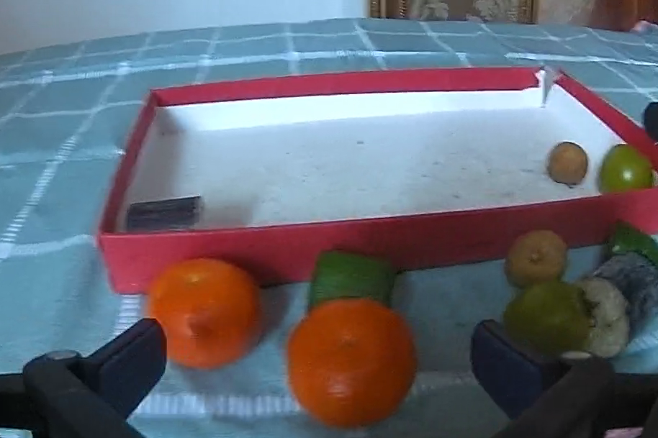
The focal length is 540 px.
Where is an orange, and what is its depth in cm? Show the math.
Location: (352, 362)
Edge pixels: (287, 365), (415, 360)
Size in pixels = √((415 − 287)² + (365 − 360)²) = 128 px
Real size ≈ 4.0 cm
Distance from the camera = focal length × real size ÷ size in pixels = 540 × 4.0 ÷ 128 = 16.9 cm
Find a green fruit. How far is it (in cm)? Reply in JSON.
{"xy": [628, 170], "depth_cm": 27.0}
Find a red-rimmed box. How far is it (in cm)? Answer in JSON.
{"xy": [299, 167], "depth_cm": 32.6}
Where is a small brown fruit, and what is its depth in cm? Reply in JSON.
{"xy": [568, 167], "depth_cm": 29.6}
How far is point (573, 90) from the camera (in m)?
0.38
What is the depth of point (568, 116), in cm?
38.0
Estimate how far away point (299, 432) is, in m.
0.17
